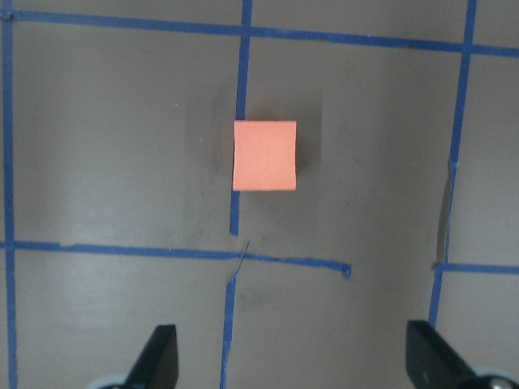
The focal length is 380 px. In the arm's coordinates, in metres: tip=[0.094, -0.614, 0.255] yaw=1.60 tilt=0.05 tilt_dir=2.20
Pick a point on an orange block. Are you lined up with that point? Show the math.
Orange block: pixel (263, 143)
Going straight down, the gripper lands at: (263, 230)
Offset right in the picture ≈ 0.000 m
Offset up in the picture ≈ 0.092 m
Picture right, in the arm's axes = (cos(yaw), sin(yaw)) = (cos(1.60), sin(1.60)) = (-0.029, 1.000)
Picture up, in the arm's axes = (-sin(yaw), cos(yaw)) = (-1.000, -0.029)
Move = offset right * picture right + offset up * picture up = 0.000 * (-0.029, 1.000) + 0.092 * (-1.000, -0.029) = (-0.092, -0.003) m
New position = tip + move = (0.094, -0.614) + (-0.092, -0.003) = (0.002, -0.617) m
Distance to move = sqrt((-0.092)^2 + (-0.003)^2) = 0.092 m
Lined up (within 0.02 m)? 0.092 >= 0.02, so no
